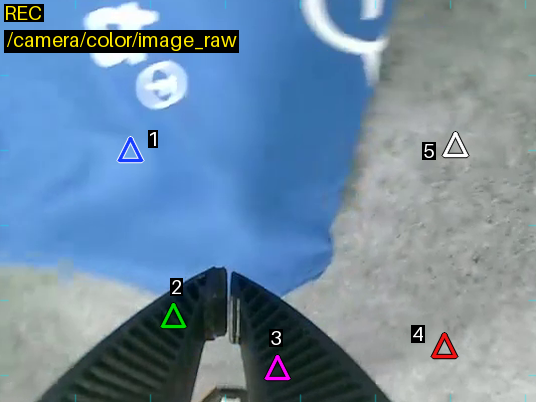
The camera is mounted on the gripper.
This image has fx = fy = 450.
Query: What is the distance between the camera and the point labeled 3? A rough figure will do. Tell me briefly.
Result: 93 mm, roughly.
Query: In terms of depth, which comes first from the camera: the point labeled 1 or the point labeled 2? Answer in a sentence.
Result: I'd say the point labeled 2.
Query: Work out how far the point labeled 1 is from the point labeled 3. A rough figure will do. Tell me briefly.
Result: ~99 mm
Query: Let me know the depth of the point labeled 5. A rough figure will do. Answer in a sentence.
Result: Its depth is about 165 mm.
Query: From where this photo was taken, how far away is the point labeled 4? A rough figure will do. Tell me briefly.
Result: Approximately 229 mm.
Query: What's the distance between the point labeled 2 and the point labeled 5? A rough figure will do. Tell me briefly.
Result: Roughly 118 mm.
